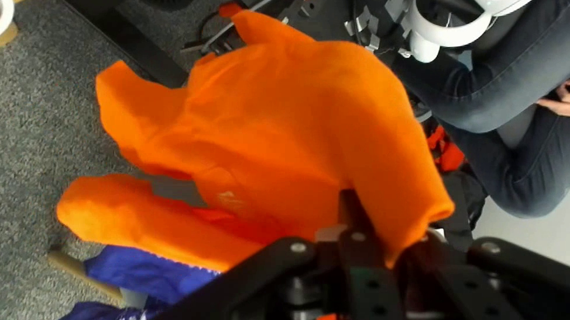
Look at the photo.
What's the z-distance of the blue cloth at 144,268 from the camera? Round it. 45 centimetres
Length of the straight line joining the blue cloth at 144,268 and the orange clothing at 273,123? Round it. 34 centimetres
I'd like the distance from the camera to the orange clothing at 273,123. Round it. 16 centimetres
With the spot at pixel 569,13 as zero, what's the depth of the spot at pixel 82,68? Round it. 28 centimetres
Is the camera more than 150 centimetres away from the spot at pixel 539,30? no
Distance from the spot at pixel 539,30 to the spot at pixel 152,263? Round it. 82 centimetres
